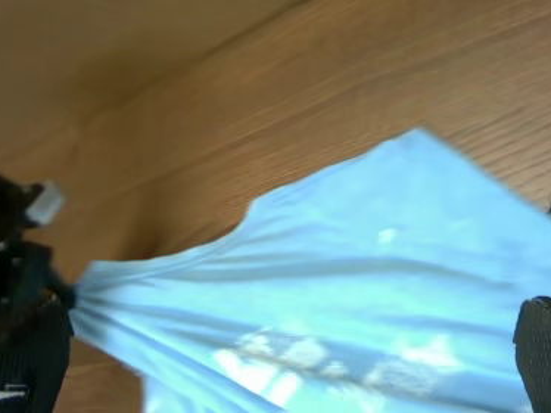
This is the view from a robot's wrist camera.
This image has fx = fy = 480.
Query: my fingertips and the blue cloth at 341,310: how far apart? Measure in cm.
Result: 39.0
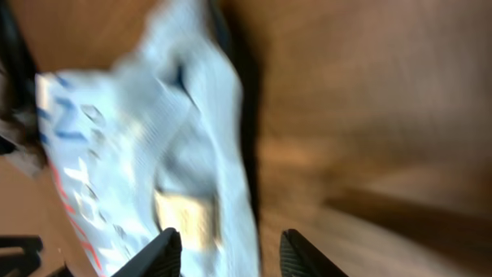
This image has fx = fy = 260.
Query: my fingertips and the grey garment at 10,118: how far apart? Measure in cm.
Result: 43.4
